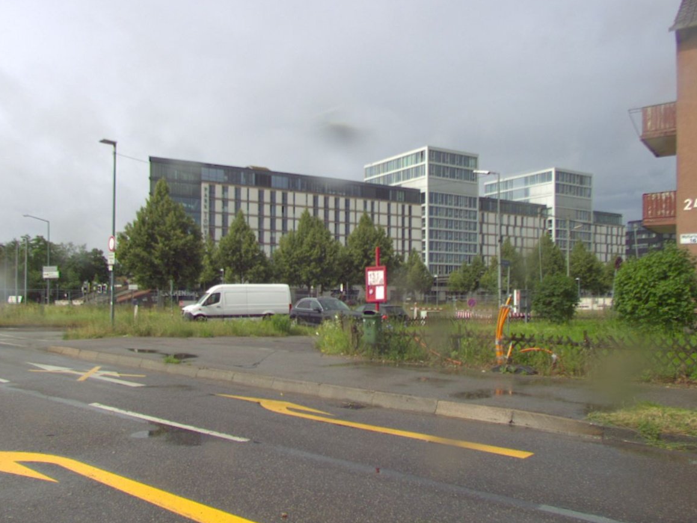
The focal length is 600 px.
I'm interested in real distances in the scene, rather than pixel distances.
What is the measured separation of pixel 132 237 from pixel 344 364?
56.8 m

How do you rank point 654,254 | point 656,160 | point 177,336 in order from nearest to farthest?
point 654,254 < point 177,336 < point 656,160

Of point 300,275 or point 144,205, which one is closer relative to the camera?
point 144,205

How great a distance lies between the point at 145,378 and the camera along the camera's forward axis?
11198 millimetres

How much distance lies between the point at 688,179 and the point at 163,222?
56599 millimetres

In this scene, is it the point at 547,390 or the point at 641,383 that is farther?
the point at 547,390

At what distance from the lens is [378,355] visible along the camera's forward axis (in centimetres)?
1298

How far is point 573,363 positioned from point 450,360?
7.65 ft

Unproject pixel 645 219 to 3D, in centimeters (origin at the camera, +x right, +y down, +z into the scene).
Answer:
(969, -132, 2104)

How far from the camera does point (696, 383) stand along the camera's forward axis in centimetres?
959

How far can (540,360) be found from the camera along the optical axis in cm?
1117

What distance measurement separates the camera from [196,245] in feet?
228

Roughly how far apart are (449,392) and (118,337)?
44.4 feet

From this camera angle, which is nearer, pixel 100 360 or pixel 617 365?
pixel 617 365

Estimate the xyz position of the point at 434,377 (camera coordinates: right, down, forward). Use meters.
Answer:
(1.69, 2.26, 12.20)

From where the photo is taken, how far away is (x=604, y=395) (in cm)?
1033

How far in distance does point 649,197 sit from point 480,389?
41.4 feet

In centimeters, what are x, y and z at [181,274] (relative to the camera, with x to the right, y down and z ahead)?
(-1883, 133, 6591)

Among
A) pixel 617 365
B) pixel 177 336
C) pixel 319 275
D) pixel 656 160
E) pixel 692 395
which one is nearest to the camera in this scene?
pixel 692 395

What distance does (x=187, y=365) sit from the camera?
11.9m

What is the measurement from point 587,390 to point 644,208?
1256 cm

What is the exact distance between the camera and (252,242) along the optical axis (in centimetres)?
7415

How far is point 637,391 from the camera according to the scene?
989 centimetres
